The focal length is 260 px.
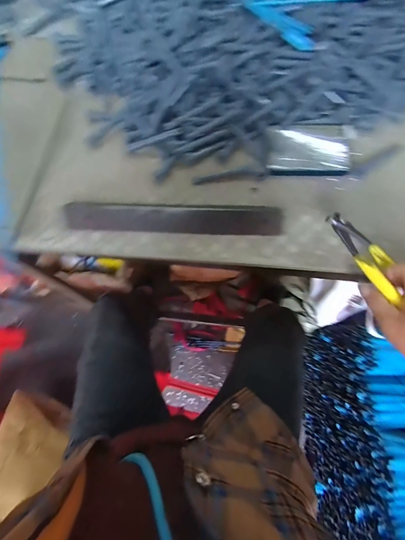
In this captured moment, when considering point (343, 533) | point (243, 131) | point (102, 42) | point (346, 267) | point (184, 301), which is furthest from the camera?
point (184, 301)

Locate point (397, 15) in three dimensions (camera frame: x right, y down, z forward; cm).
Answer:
(33.0, -43.1, 44.7)

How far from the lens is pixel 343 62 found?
0.444 meters

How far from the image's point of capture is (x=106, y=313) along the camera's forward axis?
512 mm

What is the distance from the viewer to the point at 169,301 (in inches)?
44.06

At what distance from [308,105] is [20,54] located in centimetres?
58.6

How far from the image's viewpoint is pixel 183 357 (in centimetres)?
104.9

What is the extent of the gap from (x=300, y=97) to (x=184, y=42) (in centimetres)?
21.3

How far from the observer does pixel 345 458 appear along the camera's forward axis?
67.8cm

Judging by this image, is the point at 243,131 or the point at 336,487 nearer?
the point at 243,131

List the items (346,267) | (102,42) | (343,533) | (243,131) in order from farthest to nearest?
(343,533) → (102,42) → (243,131) → (346,267)

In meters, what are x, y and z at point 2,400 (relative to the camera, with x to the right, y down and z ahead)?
(-0.715, 0.465, 0.943)

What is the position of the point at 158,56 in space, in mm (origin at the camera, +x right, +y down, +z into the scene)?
(-71, -349, 432)

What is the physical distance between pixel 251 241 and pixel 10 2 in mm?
754

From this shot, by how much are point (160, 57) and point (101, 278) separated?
761 millimetres

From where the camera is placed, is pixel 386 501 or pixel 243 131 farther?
pixel 386 501

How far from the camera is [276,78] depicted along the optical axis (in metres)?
0.448

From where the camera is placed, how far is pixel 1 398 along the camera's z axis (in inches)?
37.23

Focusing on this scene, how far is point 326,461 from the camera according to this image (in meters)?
0.751

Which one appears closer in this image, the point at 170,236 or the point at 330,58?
the point at 170,236

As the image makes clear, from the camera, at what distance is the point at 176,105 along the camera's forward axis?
423mm

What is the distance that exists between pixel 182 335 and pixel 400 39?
3.231ft

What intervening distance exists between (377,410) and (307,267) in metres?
0.489
